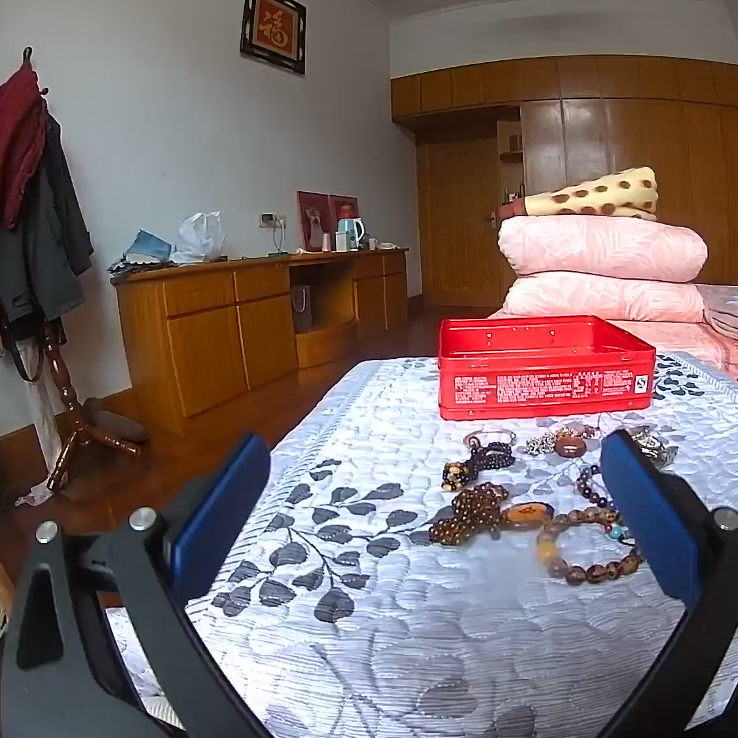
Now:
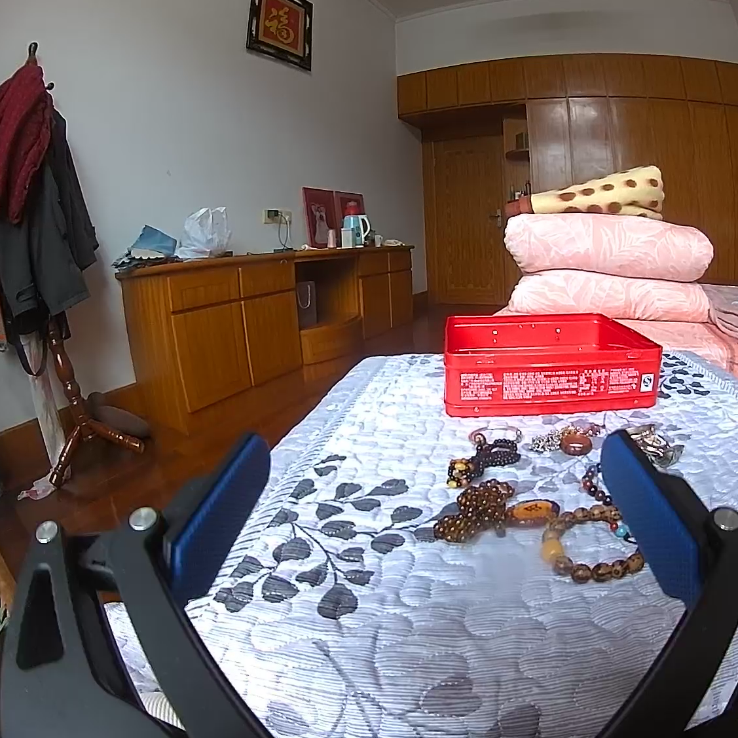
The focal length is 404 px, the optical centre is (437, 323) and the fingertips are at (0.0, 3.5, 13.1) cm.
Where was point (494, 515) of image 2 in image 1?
[489, 518]
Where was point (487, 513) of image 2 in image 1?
[482, 516]
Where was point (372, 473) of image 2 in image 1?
[368, 477]
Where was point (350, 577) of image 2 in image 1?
[346, 581]
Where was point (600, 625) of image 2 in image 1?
[595, 626]
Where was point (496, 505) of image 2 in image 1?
[490, 508]
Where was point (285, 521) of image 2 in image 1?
[281, 526]
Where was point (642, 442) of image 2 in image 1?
[638, 443]
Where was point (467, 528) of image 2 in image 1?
[462, 532]
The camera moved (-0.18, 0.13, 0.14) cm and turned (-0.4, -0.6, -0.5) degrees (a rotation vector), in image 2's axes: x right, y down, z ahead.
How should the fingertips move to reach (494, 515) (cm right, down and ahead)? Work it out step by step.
In image 1: (489, 518)
Lens distortion: too large to triangulate
Estimated depth: about 24.6 cm
Right of the camera: about 3.8 cm
Down from the camera: about 12.9 cm
Offset = (right, down, depth) - fingertips = (3.8, 12.9, 24.6) - (0.0, 3.5, 13.1) = (3.8, 9.4, 11.5) cm
Between the fingers? no
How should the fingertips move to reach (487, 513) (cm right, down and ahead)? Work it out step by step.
In image 1: (482, 516)
Lens distortion: too large to triangulate
Estimated depth: about 24.5 cm
Right of the camera: about 3.3 cm
Down from the camera: about 12.6 cm
Offset = (right, down, depth) - fingertips = (3.3, 12.6, 24.5) - (0.0, 3.5, 13.1) = (3.3, 9.1, 11.4) cm
Between the fingers? no
